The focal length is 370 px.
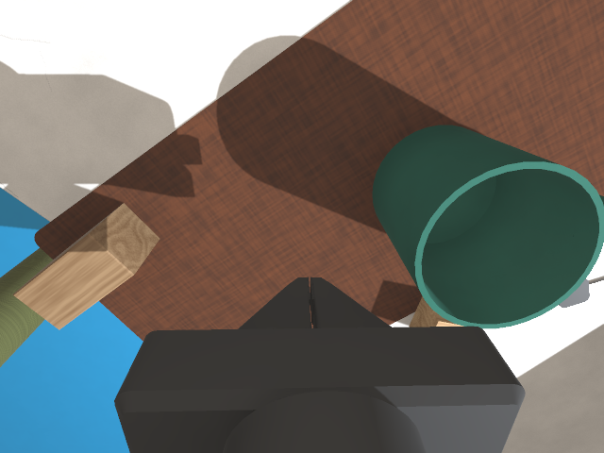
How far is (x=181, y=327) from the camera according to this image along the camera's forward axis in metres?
0.288

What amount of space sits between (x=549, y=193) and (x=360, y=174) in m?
0.105

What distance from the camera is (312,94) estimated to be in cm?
21.9

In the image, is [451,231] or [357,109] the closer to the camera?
[357,109]

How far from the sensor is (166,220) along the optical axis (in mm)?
249

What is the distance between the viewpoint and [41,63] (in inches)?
8.18

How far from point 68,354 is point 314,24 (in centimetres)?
167.8

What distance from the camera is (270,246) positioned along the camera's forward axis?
0.261 metres

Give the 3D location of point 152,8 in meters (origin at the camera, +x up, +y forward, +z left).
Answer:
(0.118, 0.199, 0.081)

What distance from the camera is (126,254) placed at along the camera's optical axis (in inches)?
8.50

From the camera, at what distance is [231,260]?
0.264 m

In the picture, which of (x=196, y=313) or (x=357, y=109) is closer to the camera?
(x=357, y=109)

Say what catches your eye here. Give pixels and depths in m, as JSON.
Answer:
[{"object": "block", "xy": [90, 268], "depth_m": 0.208}, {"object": "key", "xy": [581, 293], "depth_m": 0.284}, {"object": "mug", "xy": [490, 228], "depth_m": 0.239}]

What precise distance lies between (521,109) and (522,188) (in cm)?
5.3

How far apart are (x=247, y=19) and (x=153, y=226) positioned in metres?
0.144

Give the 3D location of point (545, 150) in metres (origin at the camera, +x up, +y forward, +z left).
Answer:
(0.050, 0.238, -0.159)

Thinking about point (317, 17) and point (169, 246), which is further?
point (169, 246)

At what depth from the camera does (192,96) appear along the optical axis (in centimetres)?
21.8
